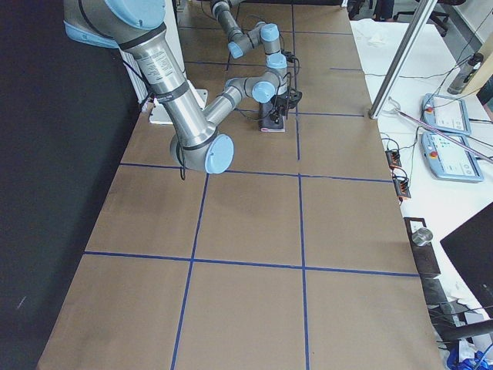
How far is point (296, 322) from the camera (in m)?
0.906
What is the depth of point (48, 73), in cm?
88.2
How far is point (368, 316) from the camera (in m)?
0.914
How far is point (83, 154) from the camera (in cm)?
113.6
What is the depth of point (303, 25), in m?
1.973
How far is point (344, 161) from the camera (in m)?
1.284
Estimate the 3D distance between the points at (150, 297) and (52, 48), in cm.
85.4
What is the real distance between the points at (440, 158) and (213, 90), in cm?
120.0
